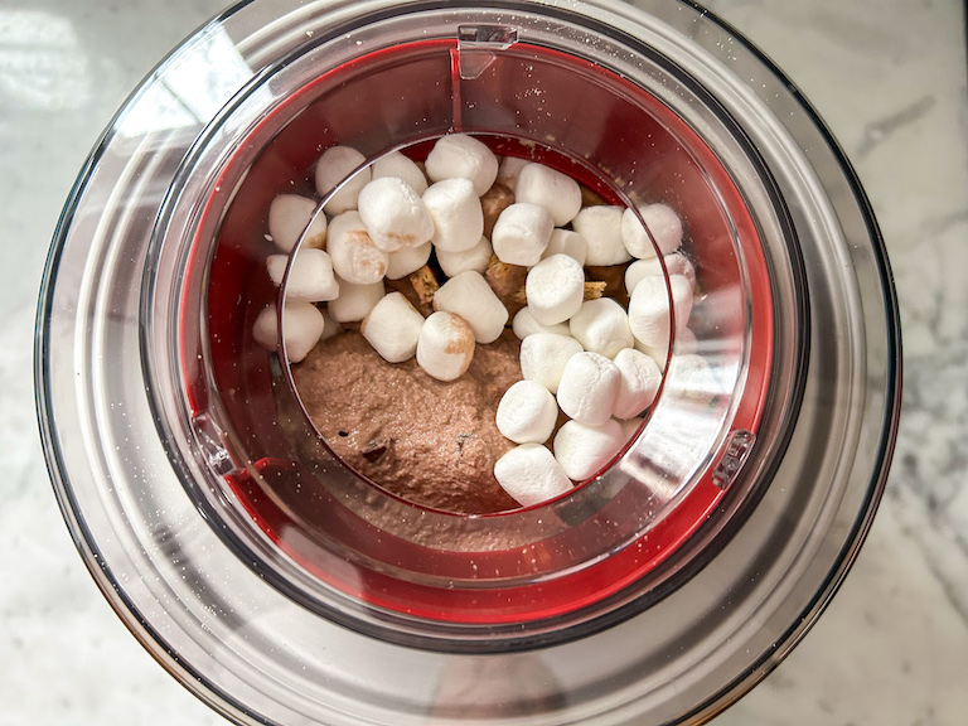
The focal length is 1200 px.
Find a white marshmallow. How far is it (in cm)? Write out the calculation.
Location: (395, 214)
Opposite edges: (367, 184), (420, 245)
Size in the image = √((420 − 367)² + (245 − 184)²) = 81 px
Physical size ≈ 1.4 cm
Distance from the camera = focal length × physical size / size in the image = 1200 × 1.4 / 81 = 20.7 cm
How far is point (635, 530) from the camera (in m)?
0.20
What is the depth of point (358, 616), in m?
0.20
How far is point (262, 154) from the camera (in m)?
0.20
